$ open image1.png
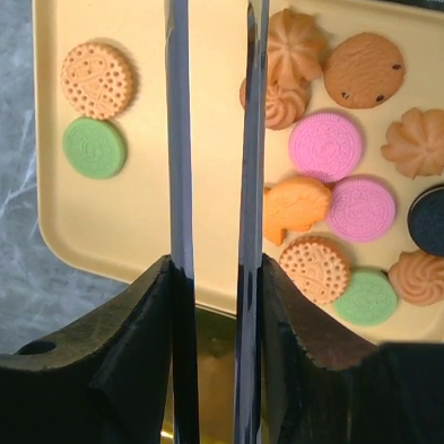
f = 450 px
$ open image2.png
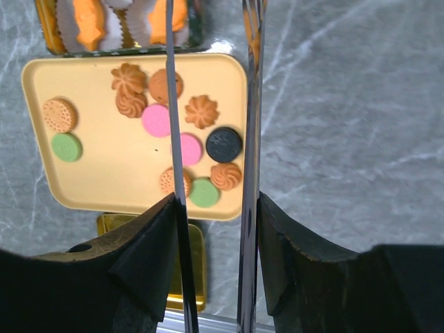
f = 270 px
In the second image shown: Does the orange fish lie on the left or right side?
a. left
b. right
a. left
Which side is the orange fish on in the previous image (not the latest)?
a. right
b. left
a. right
